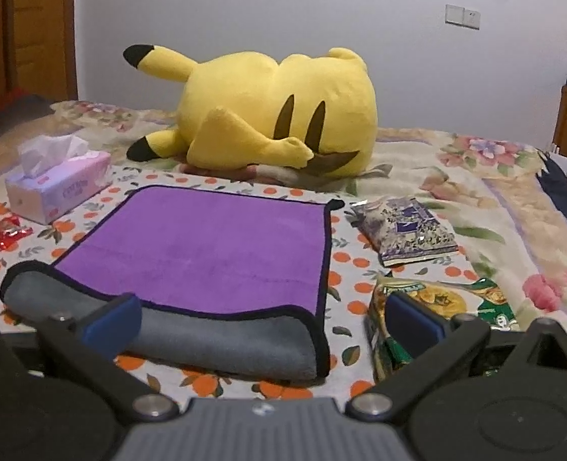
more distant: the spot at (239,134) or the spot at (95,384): spot at (239,134)
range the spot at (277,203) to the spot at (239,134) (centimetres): 13.7
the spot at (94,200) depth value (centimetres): 51.6
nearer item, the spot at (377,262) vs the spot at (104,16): spot at (377,262)
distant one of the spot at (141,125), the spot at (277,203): spot at (141,125)
